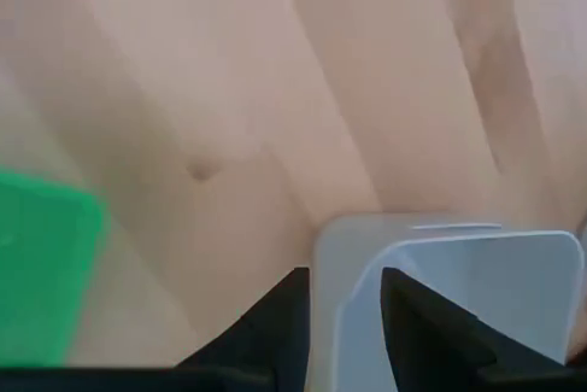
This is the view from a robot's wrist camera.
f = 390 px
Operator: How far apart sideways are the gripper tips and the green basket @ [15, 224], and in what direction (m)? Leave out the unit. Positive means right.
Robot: -0.158
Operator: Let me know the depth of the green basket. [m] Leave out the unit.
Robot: 0.189
